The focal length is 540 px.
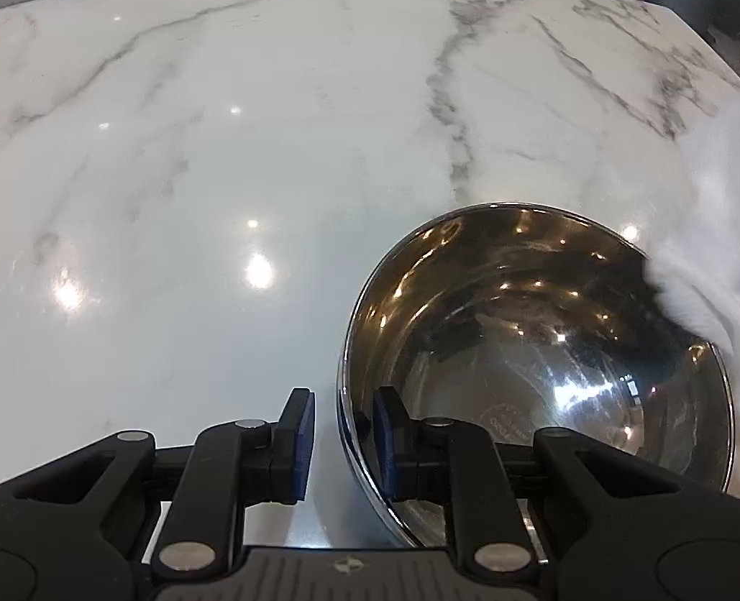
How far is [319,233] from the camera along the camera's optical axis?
24.6 cm

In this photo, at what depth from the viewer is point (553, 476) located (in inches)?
3.37

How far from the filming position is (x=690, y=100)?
38.7 cm

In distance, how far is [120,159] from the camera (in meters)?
0.253

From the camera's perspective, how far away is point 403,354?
0.593 feet

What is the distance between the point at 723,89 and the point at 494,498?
536mm

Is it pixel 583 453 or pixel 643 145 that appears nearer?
pixel 583 453

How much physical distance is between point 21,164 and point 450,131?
24.5cm

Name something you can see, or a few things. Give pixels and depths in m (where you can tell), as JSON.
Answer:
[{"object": "bowl", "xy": [508, 420], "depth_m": 0.186}, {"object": "counter", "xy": [120, 169], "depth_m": 0.249}, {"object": "paper towel", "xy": [728, 255]}]

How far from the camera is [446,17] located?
0.378 metres

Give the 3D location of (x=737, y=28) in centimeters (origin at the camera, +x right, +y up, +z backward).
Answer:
(144.4, 102.1, -151.8)

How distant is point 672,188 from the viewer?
311 mm

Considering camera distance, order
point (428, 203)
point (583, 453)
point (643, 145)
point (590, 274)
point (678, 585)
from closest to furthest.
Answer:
point (678, 585), point (583, 453), point (590, 274), point (428, 203), point (643, 145)

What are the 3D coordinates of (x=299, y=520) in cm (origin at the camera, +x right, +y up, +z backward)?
(-2.4, -7.8, -17.9)

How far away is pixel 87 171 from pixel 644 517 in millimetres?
276

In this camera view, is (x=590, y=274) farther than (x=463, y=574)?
Yes

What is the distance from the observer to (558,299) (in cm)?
19.3

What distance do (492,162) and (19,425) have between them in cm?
27.0
